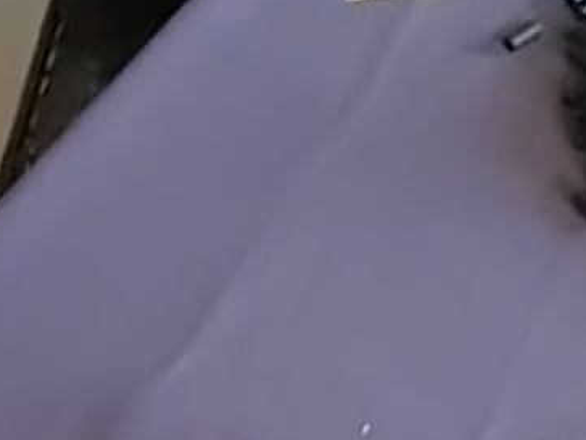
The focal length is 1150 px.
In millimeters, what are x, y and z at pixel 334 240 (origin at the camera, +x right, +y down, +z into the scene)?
(18, 9, 499)

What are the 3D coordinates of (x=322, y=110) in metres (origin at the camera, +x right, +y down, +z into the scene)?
(0.014, -0.052, 0.540)

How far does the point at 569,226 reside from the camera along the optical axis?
0.486 m

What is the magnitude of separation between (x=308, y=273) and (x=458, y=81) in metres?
0.128

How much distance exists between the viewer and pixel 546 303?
0.465 metres

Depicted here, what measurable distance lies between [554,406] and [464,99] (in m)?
0.167

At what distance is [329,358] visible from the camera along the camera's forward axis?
0.465m

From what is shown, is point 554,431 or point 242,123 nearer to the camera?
point 554,431

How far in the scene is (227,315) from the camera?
0.477m

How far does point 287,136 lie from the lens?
0.533 m

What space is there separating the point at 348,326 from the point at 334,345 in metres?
0.010

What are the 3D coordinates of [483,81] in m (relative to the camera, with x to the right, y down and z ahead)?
(0.091, -0.066, 0.542)

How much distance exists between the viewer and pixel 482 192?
507 millimetres

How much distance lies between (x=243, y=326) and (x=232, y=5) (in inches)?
7.41

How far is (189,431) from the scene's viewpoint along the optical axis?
450 millimetres

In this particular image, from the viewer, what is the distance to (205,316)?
0.477 m

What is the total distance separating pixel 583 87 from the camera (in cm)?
52.3

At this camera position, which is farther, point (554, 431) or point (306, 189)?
point (306, 189)

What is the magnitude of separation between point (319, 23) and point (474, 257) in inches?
6.18

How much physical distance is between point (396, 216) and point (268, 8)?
0.470 feet
